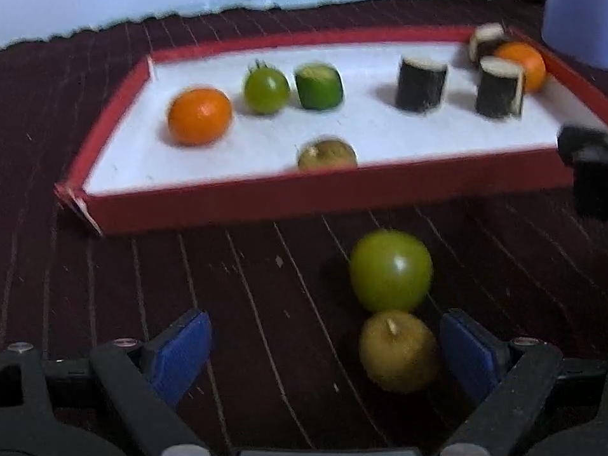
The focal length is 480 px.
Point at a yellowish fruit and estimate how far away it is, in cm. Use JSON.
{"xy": [327, 154], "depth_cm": 24.1}
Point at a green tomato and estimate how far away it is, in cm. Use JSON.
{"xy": [267, 89], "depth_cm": 31.3}
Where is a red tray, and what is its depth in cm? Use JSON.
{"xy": [267, 197], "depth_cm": 22.5}
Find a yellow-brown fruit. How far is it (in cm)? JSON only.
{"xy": [399, 350], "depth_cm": 15.0}
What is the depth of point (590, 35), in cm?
39.8
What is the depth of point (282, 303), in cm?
19.5
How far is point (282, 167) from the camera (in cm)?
27.6
